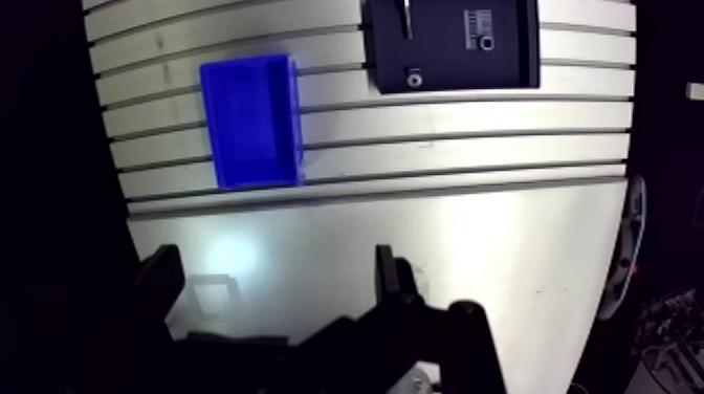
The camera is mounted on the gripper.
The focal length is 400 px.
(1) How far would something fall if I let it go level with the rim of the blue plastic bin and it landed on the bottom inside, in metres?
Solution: 0.072 m
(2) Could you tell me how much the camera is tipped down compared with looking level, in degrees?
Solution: 68°
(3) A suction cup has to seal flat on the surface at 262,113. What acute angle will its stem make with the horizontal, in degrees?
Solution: 88°
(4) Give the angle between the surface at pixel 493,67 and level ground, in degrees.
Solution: 2°
